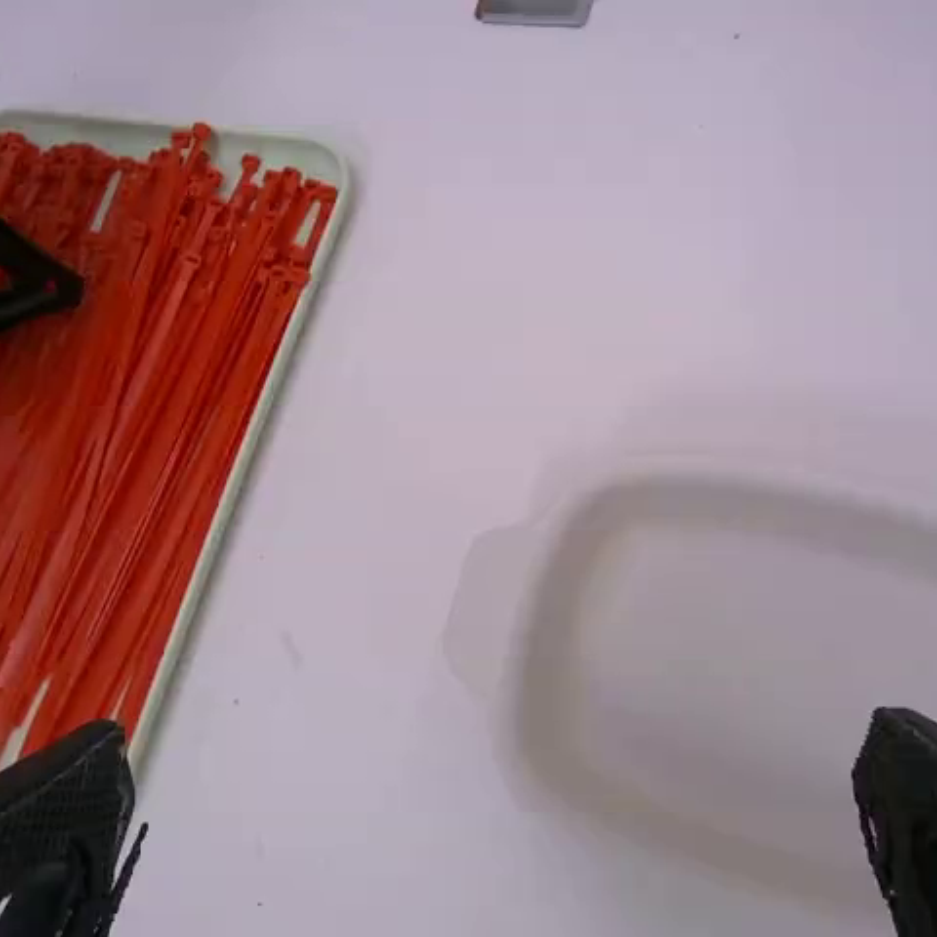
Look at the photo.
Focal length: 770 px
Q1. With respect to the gripper, is the white dish at pixel x=541, y=647 located on the left or on the right? Tell me briefly.
A1. For the white dish at pixel x=541, y=647, it's right.

Q2. Depth reading at the white dish at pixel x=541, y=647? Roughly is fine. Tell me briefly.
A2. The white dish at pixel x=541, y=647 sits about 29 centimetres away.

